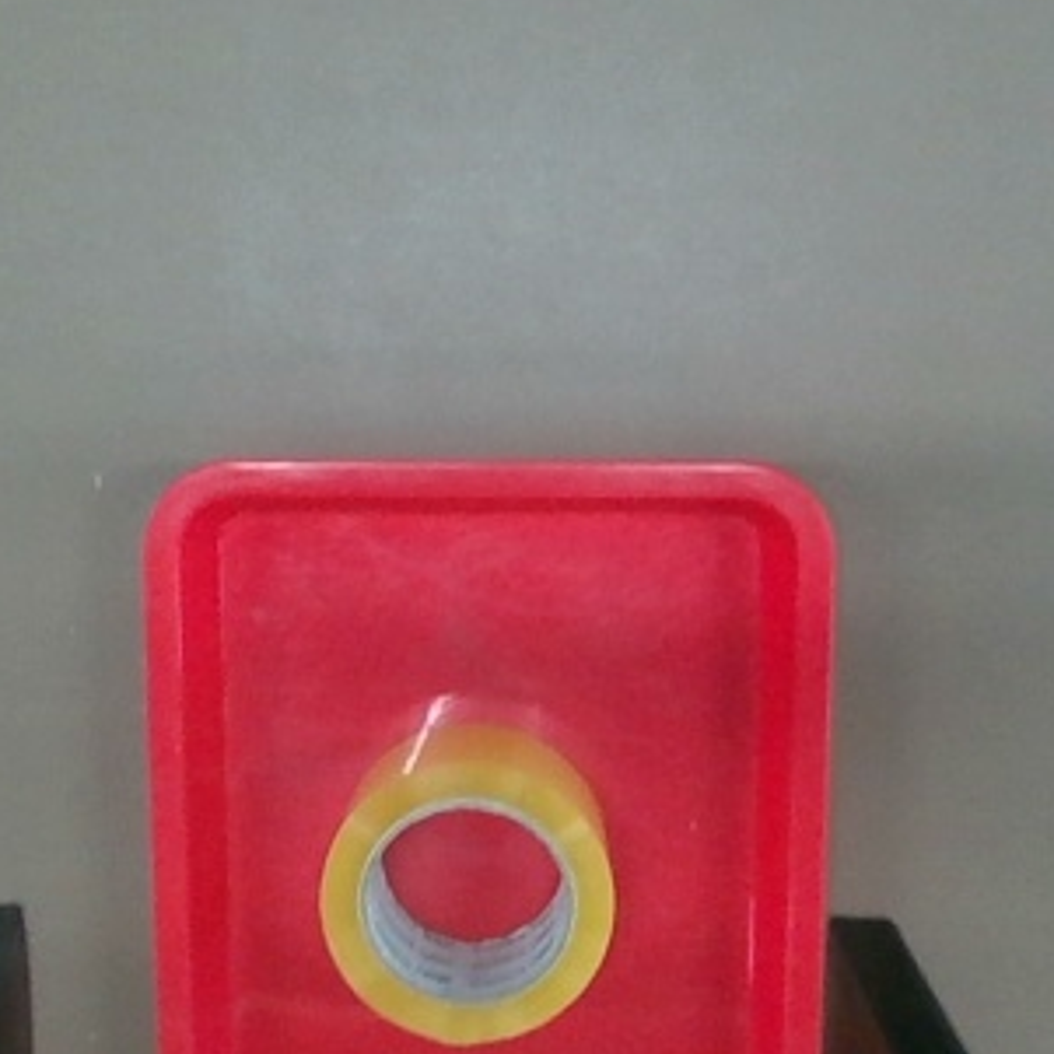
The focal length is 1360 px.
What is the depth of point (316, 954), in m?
0.56
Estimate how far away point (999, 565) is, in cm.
54.7
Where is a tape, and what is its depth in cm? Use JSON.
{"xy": [358, 922], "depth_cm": 51.3}
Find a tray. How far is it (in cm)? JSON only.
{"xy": [239, 663], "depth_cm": 55.3}
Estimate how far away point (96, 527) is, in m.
0.55
